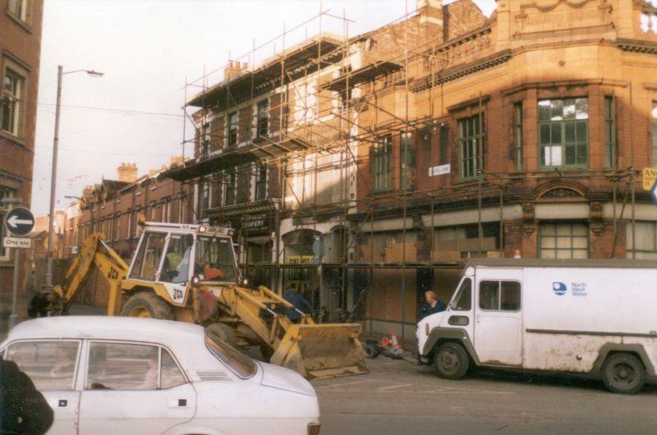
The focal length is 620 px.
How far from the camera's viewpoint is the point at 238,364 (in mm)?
5961

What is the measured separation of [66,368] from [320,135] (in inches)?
665

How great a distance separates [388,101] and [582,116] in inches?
270

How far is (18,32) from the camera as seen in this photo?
19.1m

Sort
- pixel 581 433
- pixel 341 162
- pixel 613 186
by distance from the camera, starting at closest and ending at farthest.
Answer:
pixel 581 433 < pixel 613 186 < pixel 341 162

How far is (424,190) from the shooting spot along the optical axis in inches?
782

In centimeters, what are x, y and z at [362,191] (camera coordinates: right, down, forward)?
(124, -94, 2247)

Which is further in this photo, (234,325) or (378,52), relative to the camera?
(378,52)

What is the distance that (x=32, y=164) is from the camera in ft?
66.2

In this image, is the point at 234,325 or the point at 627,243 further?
the point at 627,243

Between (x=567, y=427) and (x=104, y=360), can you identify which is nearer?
(x=104, y=360)

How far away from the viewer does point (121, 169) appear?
53281mm

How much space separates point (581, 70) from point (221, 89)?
19.0 m

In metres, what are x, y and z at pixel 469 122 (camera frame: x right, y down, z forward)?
(4.31, -2.90, 18.94)

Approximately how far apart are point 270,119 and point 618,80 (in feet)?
47.6

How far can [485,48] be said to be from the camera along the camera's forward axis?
18.5 metres

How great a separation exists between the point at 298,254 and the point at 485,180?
10.4 meters

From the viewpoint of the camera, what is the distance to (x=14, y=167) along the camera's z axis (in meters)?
19.0

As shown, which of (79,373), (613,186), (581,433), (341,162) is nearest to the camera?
(79,373)

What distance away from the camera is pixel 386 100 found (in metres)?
21.6

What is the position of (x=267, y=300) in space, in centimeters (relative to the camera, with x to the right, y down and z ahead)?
(-132, 180, 1336)

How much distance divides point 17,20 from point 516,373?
17.4 meters

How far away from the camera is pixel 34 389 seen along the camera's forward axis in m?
5.02
